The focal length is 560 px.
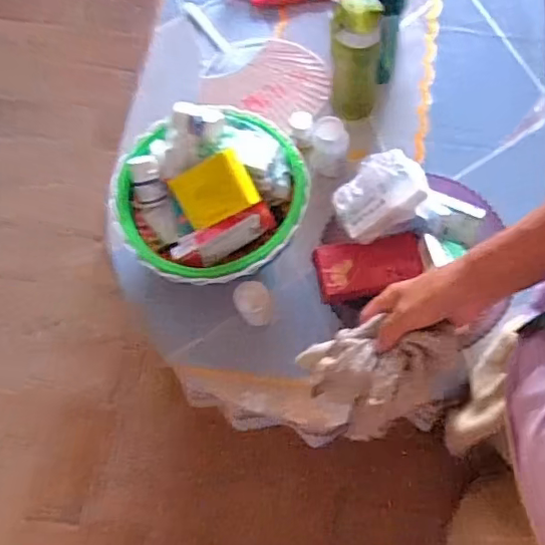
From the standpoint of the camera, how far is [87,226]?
1455 millimetres

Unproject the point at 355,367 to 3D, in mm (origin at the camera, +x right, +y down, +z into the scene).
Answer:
(79, 83, 493)

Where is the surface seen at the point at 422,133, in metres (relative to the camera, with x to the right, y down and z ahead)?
(0.255, -0.232, 0.884)

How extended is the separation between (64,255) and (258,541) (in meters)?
0.802

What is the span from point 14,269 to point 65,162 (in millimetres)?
299

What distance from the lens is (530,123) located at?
0.853m

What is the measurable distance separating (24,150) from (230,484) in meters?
0.976

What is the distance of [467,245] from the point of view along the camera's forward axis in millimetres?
740

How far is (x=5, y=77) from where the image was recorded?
5.434 ft

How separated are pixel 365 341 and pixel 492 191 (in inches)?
21.69

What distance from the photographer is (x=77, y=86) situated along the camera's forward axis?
1.536 meters

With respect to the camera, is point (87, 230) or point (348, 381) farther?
point (87, 230)

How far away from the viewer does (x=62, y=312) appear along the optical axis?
1378mm

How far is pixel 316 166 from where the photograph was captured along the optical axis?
89.7cm

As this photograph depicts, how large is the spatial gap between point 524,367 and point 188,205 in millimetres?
484

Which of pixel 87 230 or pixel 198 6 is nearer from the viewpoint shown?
pixel 198 6

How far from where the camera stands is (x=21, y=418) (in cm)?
129.9

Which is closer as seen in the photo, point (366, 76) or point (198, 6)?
point (366, 76)

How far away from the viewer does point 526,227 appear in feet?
1.388

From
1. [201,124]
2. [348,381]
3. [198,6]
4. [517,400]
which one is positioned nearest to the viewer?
[517,400]

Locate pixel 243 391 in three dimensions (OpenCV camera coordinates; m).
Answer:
(-0.030, 0.161, 0.788)

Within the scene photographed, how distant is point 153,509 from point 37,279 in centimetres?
60.7

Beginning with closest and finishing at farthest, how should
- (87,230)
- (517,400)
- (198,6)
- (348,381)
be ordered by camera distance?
(517,400) < (348,381) < (198,6) < (87,230)
